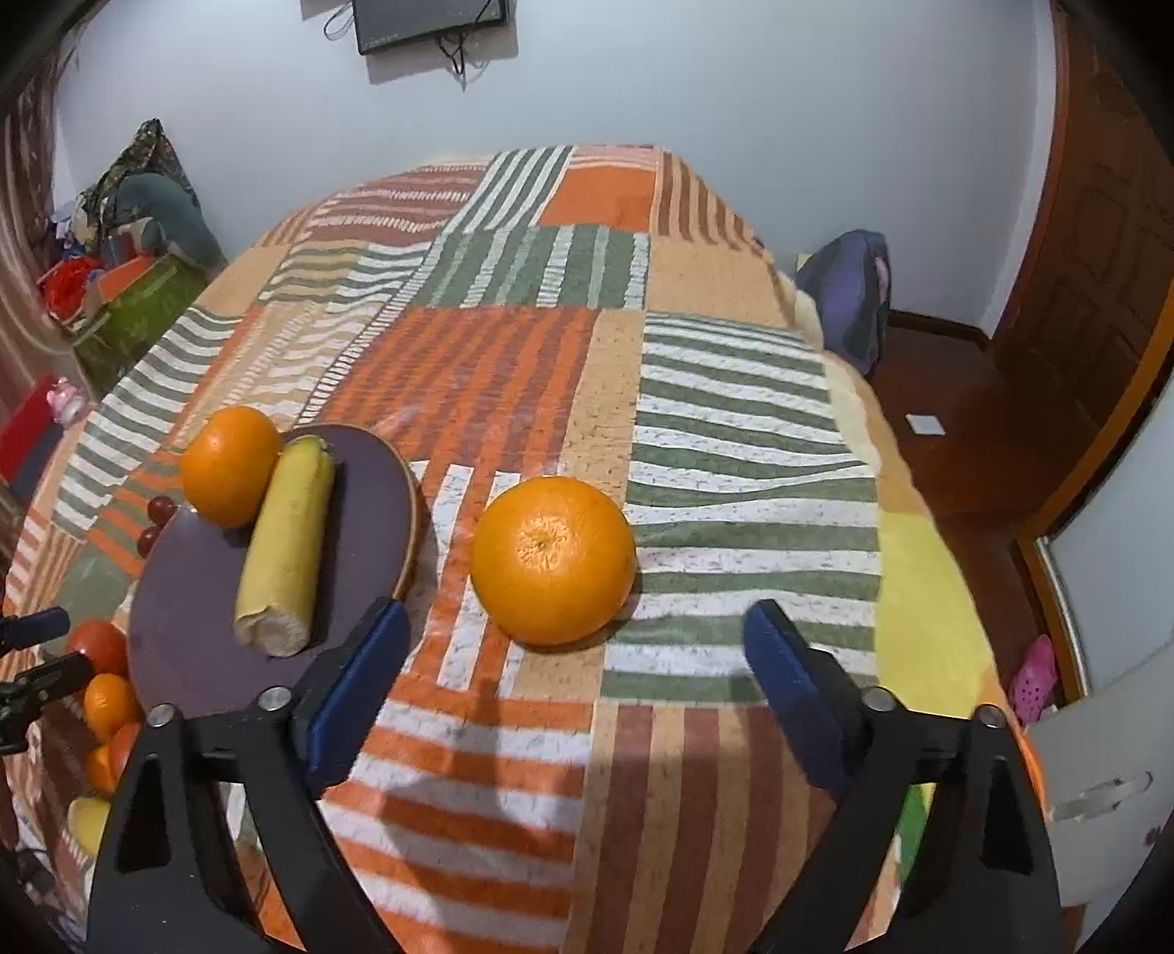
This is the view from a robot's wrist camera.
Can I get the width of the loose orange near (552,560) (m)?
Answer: 0.061 meters
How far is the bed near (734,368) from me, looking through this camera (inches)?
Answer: 10.5 inches
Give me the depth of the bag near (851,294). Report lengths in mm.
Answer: 999 millimeters
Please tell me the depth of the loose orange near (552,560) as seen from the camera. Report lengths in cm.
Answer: 15.1 centimeters
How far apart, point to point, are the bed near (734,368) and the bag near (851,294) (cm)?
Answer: 108.8 centimeters
